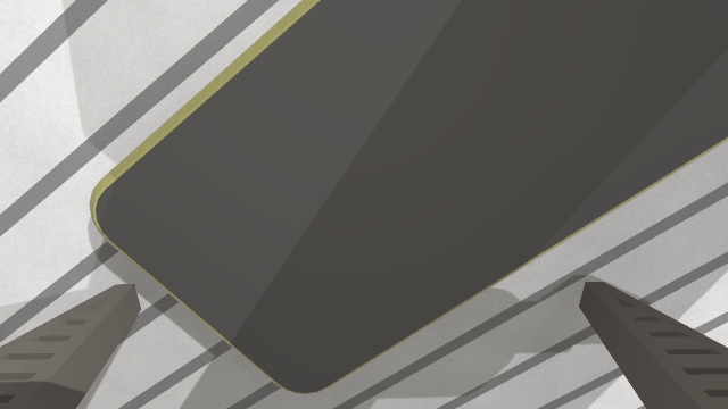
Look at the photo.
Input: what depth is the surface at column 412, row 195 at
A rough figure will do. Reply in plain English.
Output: Judging by eye, the surface at column 412, row 195 is 9 centimeters from the camera.
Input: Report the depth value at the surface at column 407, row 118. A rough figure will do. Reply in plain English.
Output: The z-distance from the camera to the surface at column 407, row 118 is 8 centimeters.
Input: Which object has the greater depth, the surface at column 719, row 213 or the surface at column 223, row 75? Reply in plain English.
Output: Of the surface at column 719, row 213 and the surface at column 223, row 75, the more remote from the camera is the surface at column 719, row 213.
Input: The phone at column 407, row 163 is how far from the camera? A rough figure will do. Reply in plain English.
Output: The estimated depth of the phone at column 407, row 163 from the camera is 8 centimeters.
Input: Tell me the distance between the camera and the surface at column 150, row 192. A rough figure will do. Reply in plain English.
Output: Looking through the camera, the surface at column 150, row 192 is about 8 centimeters away.
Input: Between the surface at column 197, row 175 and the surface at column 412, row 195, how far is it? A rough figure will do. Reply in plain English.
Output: A string stretched from the surface at column 412, row 195 to the surface at column 197, row 175 would measure 4 centimeters.
